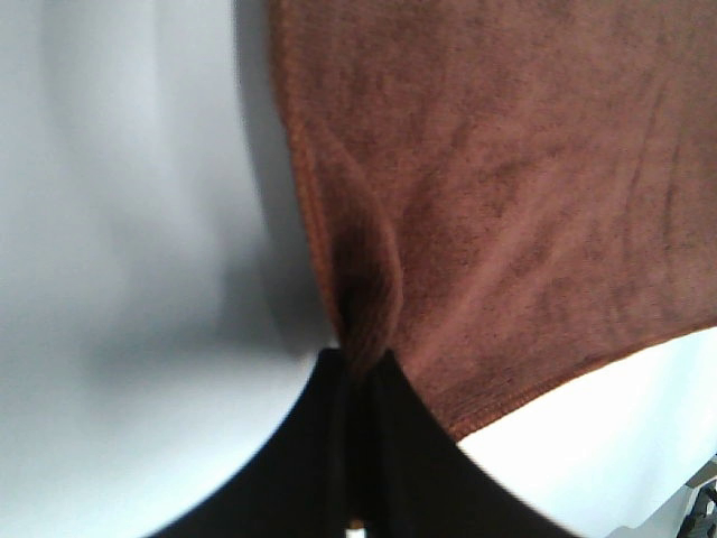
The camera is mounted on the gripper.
**Question:** Estimate how far from the lens the spot at pixel (607, 378) is.
**Answer:** The camera is 26.7 cm from the spot at pixel (607, 378).

**Question:** the depth at the spot at pixel (541, 146)?
**Answer:** The camera is 16.8 cm from the spot at pixel (541, 146).

**Question:** From the camera's point of view, which is nearer: the spot at pixel (475, 450) or the spot at pixel (548, 436)?
**Answer:** The spot at pixel (475, 450) is nearer the lens.

**Question:** Camera distance of the spot at pixel (253, 154)?
**Answer:** Close to 11.0 cm.

**Question:** How far does the camera sit from the spot at pixel (266, 279)?
**Answer:** Roughly 12.1 cm.

**Question:** is the spot at pixel (499, 454) closer than 50 cm to the camera
Answer yes or no.
**Answer:** Yes

